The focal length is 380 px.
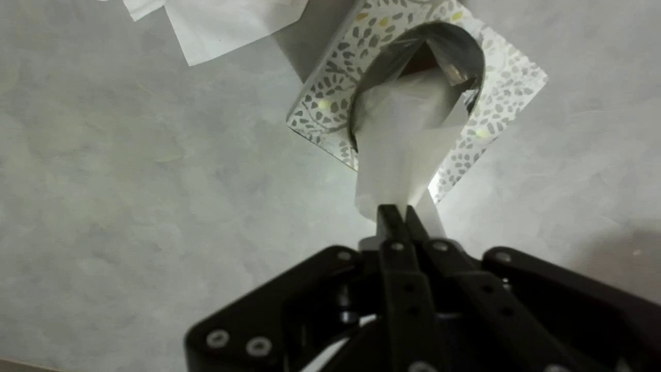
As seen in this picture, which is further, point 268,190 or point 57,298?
point 57,298

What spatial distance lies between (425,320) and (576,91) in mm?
344

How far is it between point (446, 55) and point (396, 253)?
0.138 m

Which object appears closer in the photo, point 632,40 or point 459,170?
point 459,170

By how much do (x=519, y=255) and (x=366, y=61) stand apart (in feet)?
0.463

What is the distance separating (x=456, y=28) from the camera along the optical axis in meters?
0.208

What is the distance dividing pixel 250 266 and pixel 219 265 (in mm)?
37

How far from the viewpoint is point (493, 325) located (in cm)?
8.4

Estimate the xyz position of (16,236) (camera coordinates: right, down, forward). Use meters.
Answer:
(-0.369, 0.057, 0.446)

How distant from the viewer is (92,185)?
1.356ft

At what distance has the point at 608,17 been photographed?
316 millimetres

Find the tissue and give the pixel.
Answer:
[392,149]

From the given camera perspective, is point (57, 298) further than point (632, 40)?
Yes

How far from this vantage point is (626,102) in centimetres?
34.1

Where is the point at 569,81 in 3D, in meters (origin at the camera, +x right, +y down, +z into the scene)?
(0.213, -0.095, 0.337)

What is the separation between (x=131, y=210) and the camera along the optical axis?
42.2cm

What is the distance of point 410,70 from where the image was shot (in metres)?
0.213

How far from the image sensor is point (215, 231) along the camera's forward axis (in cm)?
42.6
